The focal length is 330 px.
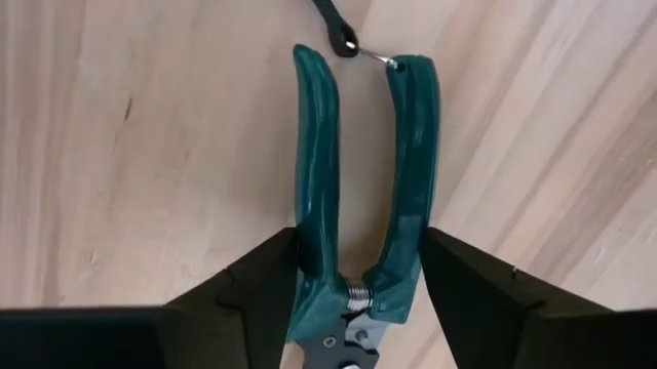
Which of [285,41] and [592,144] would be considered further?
[592,144]

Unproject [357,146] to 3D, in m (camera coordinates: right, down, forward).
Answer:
(0.008, -0.013, 0.106)

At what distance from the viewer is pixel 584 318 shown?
0.045 metres

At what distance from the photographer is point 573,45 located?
106mm

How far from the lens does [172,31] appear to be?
0.275 ft

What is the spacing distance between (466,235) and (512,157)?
1.34 inches

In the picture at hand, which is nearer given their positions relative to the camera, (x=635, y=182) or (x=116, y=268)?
(x=116, y=268)

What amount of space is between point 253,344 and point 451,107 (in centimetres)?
8.9

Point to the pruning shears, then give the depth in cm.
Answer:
[318,185], 9.2 cm

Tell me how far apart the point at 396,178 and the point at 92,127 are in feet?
0.287

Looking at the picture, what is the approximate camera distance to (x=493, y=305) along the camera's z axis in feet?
0.216

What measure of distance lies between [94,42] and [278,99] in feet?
0.154

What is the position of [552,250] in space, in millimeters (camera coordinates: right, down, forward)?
(97, 28, 144)

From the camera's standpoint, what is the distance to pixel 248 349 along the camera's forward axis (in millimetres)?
63

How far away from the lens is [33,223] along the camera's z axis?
97 mm

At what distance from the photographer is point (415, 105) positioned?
9.5 cm

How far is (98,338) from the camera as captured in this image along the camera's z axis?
1.38 inches

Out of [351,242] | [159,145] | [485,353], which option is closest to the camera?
[485,353]
